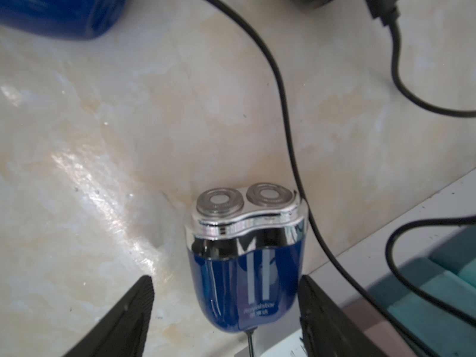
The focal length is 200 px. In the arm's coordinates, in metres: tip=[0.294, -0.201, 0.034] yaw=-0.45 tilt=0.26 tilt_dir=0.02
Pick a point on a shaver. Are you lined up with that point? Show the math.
Shaver: pixel (244, 259)
Spot straight below the gripper: (226, 287)
Gap right in the picture ≈ 0.006 m
Gap up in the picture ≈ 0.023 m
Picture right, in the arm's axes = (cos(yaw), sin(yaw)) = (cos(-0.45), sin(-0.45)) = (0.900, -0.435)
Picture up, in the arm's axes = (-sin(yaw), cos(yaw)) = (0.435, 0.900)
Move = gap right * picture right + gap up * picture up = 0.006 * (0.900, -0.435) + 0.023 * (0.435, 0.900) = (0.015, 0.018) m
New position = tip + move = (0.294, -0.201) + (0.015, 0.018) = (0.309, -0.183) m
Length of the move = sqrt(0.015^2 + 0.018^2) = 0.023 m
Lined up (within 0.02 m)? 0.023 >= 0.02, so no
